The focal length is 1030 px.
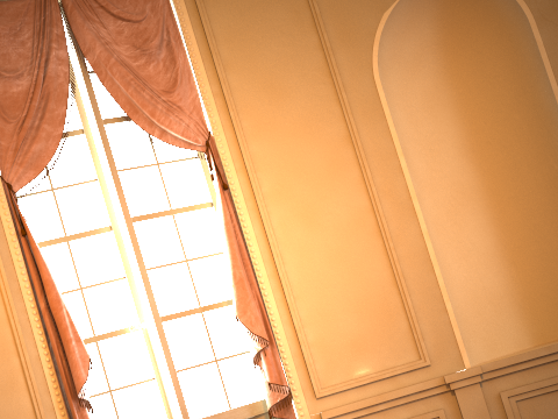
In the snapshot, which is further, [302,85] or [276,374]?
[302,85]

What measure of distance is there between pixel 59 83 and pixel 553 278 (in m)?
3.20

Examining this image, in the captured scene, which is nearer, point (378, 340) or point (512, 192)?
point (378, 340)

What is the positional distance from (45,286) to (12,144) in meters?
0.86

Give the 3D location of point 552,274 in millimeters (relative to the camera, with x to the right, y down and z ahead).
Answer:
(1662, 399, 6397)

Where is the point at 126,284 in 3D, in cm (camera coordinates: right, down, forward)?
(-92, 45, 612)

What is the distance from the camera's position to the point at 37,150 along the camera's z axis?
5.90 metres

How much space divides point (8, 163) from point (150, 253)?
38.5 inches

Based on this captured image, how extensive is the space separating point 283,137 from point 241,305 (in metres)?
1.06

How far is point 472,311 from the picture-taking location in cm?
633

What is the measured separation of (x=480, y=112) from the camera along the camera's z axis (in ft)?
21.7

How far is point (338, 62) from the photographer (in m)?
6.36

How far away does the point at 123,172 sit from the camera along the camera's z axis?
6.20 metres

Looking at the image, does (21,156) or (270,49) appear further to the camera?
(270,49)

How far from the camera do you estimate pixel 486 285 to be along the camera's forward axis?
6.44 m

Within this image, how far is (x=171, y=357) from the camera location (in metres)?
5.97

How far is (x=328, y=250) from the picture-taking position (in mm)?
6187

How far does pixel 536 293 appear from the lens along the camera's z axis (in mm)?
6430

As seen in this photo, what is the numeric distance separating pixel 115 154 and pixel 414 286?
1.95 metres

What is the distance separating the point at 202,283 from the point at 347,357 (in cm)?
98

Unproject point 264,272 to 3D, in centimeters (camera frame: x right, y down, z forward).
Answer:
(-9, 38, 613)
